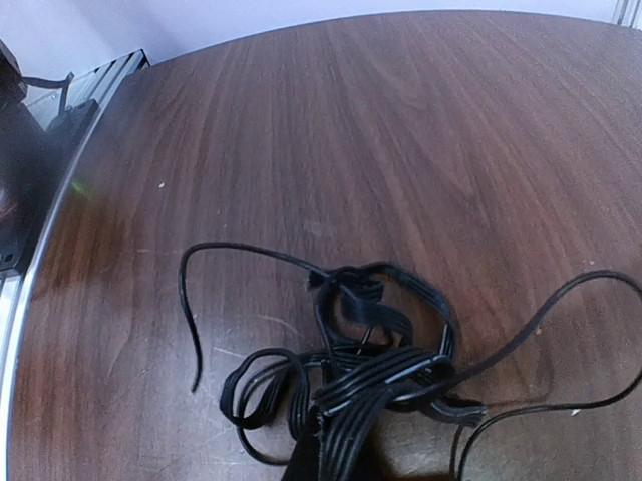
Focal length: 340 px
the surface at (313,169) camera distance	18.1 centimetres
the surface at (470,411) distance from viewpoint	10.7 centimetres
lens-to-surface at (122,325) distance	14.5 centimetres
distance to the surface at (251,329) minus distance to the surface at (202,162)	-6.1 centimetres
